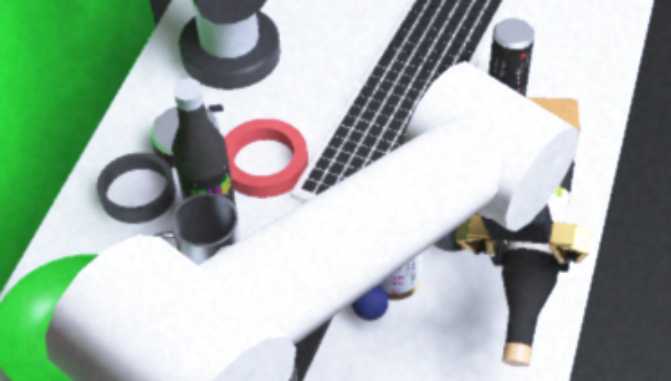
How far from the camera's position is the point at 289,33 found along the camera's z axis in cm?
161.6

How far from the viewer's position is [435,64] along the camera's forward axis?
1.550m

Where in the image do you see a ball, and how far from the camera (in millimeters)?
(372, 304), 1299 millimeters

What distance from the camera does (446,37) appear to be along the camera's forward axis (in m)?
1.580

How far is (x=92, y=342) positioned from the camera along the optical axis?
2.249 ft

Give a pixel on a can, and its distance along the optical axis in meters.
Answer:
(511, 53), 1.415 meters

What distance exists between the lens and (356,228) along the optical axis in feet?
2.626

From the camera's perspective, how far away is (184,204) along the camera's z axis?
1312 mm
